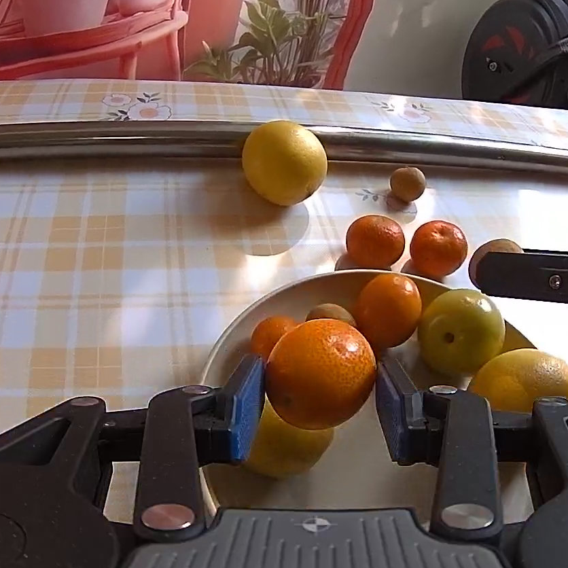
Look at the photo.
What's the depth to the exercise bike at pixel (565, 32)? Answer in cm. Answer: It's 108.6 cm away.
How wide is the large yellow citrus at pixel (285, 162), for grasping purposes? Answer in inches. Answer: Just about 2.2 in.
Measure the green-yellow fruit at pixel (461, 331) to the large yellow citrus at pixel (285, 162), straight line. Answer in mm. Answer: ~156 mm
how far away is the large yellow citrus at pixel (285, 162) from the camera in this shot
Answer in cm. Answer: The depth is 32.6 cm.
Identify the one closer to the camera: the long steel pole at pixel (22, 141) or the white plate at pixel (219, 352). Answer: The white plate is nearer.
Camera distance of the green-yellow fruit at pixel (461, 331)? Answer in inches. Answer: Roughly 9.9 in.
